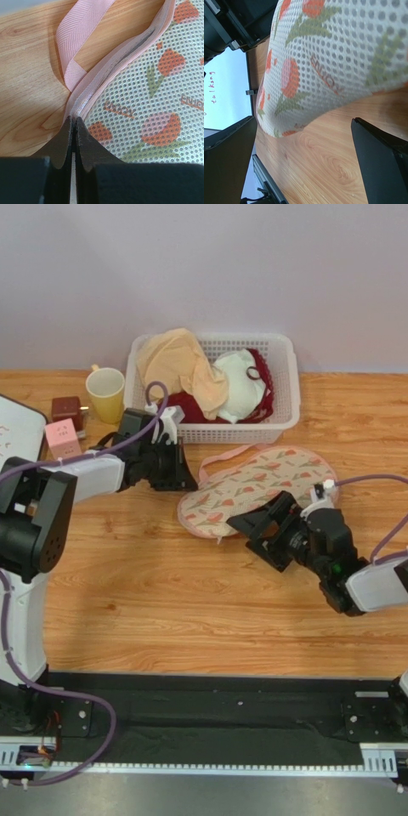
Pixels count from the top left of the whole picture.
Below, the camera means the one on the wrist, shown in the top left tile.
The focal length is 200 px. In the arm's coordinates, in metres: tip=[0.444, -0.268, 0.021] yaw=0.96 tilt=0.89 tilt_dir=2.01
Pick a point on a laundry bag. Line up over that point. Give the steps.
Laundry bag: pixel (189, 76)
Where the gripper would land: (68, 119)
Offset right in the picture ~ 0.089 m
Offset up in the picture ~ 0.034 m
Picture right, in the arm's axes = (cos(yaw), sin(yaw)) = (cos(0.96), sin(0.96)) = (0.574, 0.819)
Picture up, in the arm's axes = (-sin(yaw), cos(yaw)) = (-0.819, 0.574)
Move = offset right * picture right + offset up * picture up = 0.089 * (0.574, 0.819) + 0.034 * (-0.819, 0.574) = (0.023, 0.092) m
New position = tip + move = (0.444, -0.268) + (0.023, 0.092) = (0.467, -0.176) m
Distance to move = sqrt(0.023**2 + 0.092**2) = 0.095 m
Lined up to begin with (within 0.02 m)? 0.095 >= 0.02, so no
